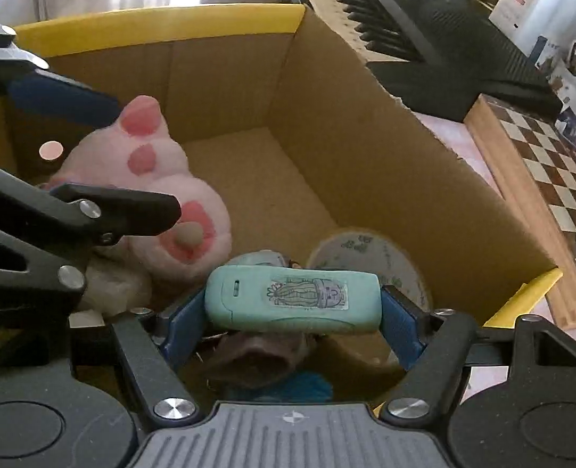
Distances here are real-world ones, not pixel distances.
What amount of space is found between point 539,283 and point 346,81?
0.165 metres

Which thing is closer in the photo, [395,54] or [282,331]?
[282,331]

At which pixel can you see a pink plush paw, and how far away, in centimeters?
(156, 164), 19.4 centimeters

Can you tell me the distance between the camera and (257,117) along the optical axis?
31.9cm

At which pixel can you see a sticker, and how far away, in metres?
[295,303], 0.131 metres

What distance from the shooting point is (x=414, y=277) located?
23.0cm

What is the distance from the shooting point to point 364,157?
9.57 inches

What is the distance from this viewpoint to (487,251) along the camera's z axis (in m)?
0.185

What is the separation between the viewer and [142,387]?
64 mm

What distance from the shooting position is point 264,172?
306mm

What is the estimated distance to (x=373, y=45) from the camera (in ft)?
1.551

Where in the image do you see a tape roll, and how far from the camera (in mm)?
[359,255], 244 mm

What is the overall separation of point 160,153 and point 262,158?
0.420 feet

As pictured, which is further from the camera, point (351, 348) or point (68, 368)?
point (351, 348)

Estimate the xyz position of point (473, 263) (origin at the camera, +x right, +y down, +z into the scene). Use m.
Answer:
(0.098, 0.017, 0.194)

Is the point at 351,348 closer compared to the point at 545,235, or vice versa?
the point at 351,348

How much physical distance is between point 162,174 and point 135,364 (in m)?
0.140

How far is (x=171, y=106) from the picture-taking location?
26.2 cm

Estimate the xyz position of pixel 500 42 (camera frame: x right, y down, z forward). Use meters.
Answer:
(0.352, -0.308, 0.532)

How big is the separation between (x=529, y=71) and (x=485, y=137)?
0.210m
